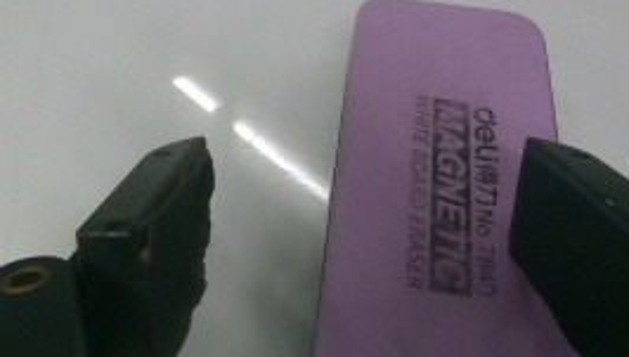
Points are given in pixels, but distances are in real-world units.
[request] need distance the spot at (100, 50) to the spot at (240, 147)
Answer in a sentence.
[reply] Taking depth into account, the spot at (100, 50) and the spot at (240, 147) are 5.8 centimeters apart.
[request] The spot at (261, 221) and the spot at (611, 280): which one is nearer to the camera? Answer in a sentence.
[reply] Measured from the camera, the closer of the spot at (261, 221) and the spot at (611, 280) is the spot at (611, 280).
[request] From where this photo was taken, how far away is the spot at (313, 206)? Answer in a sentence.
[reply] The depth of the spot at (313, 206) is 14.0 centimeters.
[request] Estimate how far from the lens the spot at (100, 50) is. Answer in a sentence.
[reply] In camera coordinates, the spot at (100, 50) has a depth of 16.0 centimeters.
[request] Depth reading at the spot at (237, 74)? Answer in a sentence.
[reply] From the lens, the spot at (237, 74) is about 15.8 centimeters away.
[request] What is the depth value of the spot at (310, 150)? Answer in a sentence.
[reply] The spot at (310, 150) has a depth from the camera of 14.8 centimeters.
